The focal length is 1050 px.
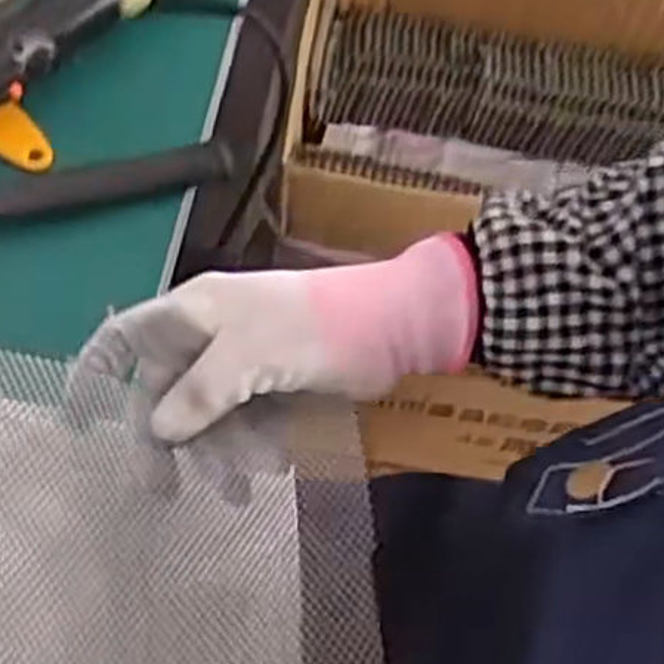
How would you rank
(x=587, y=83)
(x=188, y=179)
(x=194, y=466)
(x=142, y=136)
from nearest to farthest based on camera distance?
(x=194, y=466) < (x=188, y=179) < (x=142, y=136) < (x=587, y=83)

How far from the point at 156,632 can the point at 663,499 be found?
23.4 centimetres

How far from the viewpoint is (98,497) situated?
449 mm

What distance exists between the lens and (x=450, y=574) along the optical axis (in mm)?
513

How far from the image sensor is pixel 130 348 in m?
0.461

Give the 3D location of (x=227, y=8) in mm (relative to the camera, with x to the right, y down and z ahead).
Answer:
(-64, -191, 648)

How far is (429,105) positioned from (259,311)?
0.461 metres

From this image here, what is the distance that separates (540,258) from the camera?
0.458 m

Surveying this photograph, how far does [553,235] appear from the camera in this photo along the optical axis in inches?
17.96

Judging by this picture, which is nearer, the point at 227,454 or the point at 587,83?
the point at 227,454

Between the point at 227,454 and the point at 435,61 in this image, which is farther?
the point at 435,61

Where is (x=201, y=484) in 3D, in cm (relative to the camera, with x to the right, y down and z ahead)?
(-5.8, 6.8, 46.1)

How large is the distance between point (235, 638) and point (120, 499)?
8.0cm

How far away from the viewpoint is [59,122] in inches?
28.44

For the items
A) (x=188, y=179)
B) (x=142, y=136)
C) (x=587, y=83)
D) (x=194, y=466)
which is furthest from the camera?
(x=587, y=83)

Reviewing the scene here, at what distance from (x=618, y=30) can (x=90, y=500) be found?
621 millimetres

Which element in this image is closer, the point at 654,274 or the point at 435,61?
the point at 654,274

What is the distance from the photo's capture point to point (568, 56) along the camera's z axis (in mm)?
875

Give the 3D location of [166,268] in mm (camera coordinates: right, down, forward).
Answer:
(-94, -36, 594)

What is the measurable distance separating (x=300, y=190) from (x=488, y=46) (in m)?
0.231

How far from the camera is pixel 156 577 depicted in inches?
17.69

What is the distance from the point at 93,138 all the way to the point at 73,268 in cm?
17.5

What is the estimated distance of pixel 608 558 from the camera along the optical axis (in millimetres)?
312
